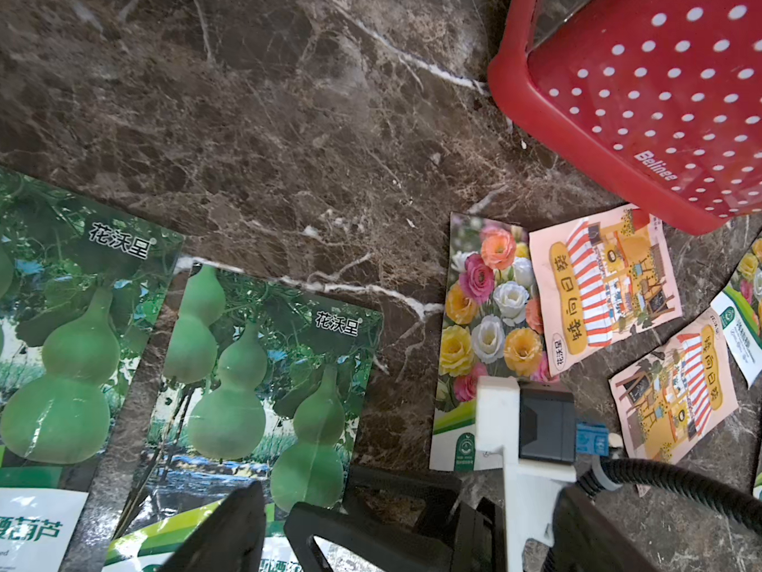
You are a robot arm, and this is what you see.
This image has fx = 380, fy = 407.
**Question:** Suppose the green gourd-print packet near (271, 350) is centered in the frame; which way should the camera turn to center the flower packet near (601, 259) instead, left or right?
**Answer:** right

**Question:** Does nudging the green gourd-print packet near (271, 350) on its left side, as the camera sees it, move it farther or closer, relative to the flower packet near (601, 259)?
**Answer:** closer

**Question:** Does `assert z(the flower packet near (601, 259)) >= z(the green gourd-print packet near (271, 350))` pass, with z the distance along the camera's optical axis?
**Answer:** yes

